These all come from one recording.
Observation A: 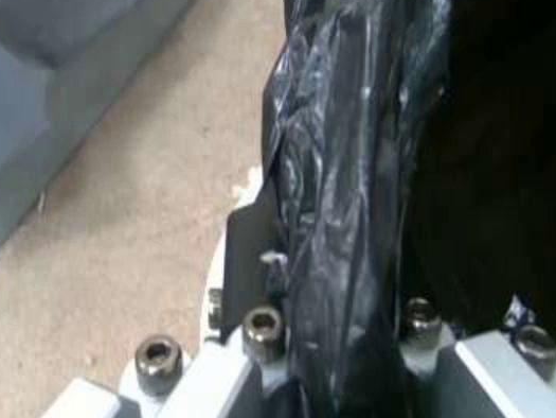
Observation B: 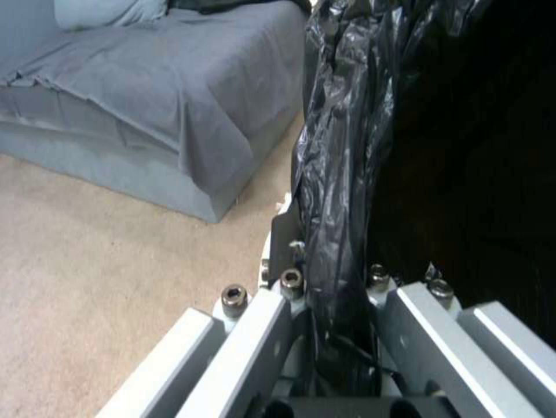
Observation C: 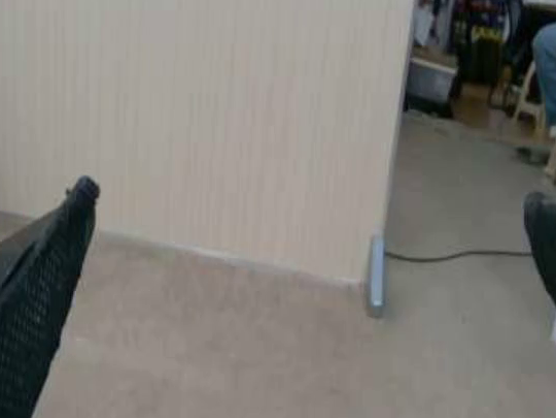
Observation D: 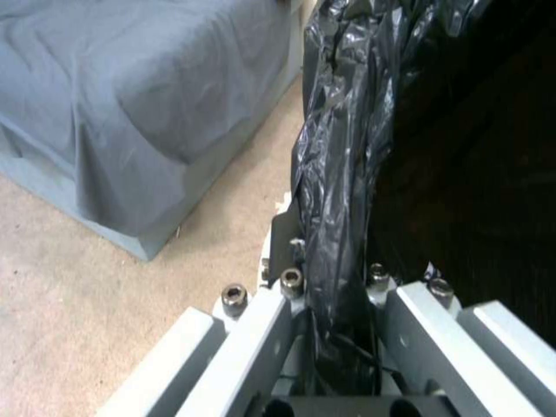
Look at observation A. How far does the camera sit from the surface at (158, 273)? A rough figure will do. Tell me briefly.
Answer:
Roughly 536 mm.
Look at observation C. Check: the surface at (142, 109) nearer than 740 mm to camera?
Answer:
Nope.
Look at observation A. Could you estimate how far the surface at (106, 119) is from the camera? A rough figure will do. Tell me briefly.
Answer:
Looks like 677 mm.
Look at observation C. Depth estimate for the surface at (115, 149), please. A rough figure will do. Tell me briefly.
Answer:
Looks like 1292 mm.
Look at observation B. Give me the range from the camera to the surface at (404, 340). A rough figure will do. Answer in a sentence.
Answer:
That's 84 mm.
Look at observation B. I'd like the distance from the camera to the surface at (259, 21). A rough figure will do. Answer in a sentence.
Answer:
The depth is 775 mm.
